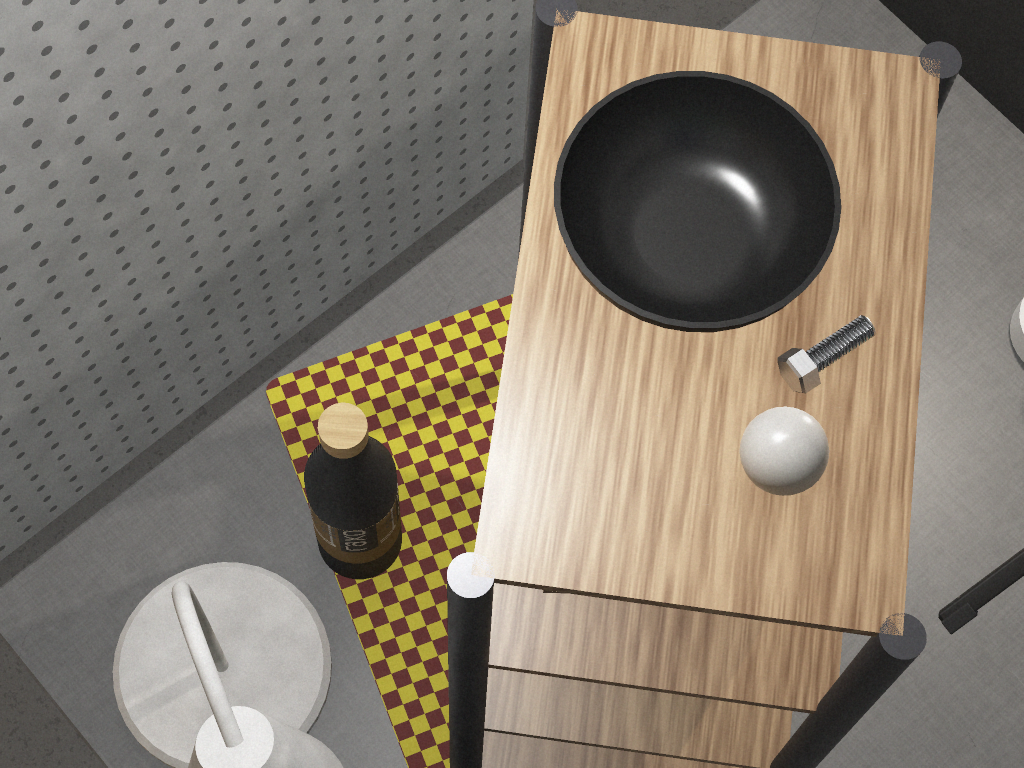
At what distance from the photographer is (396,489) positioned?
4.190 feet

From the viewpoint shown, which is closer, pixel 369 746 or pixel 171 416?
pixel 369 746

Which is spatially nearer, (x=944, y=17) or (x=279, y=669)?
(x=279, y=669)

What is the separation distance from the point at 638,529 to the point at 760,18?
2.564 feet

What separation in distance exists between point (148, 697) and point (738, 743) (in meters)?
0.413

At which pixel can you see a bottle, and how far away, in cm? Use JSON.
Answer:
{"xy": [353, 495], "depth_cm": 123.6}

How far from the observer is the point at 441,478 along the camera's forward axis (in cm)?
141.2

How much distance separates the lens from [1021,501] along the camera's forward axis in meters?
1.418

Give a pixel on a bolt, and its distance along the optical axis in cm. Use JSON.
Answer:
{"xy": [822, 355], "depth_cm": 90.1}

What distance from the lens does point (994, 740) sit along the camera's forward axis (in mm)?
1353

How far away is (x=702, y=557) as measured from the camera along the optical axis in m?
0.878

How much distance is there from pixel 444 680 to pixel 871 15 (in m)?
0.638

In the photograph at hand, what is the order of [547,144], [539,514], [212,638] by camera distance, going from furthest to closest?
[212,638] > [547,144] > [539,514]

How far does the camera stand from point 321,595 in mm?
1378

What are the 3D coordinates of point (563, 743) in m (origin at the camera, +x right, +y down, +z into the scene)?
(0.035, 0.246, 1.336)

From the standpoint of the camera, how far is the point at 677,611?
1.037m

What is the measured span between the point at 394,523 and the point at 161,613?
0.179 m

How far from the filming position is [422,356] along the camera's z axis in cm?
144.7

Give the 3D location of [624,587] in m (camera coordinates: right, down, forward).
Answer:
(0.050, 0.091, 0.872)
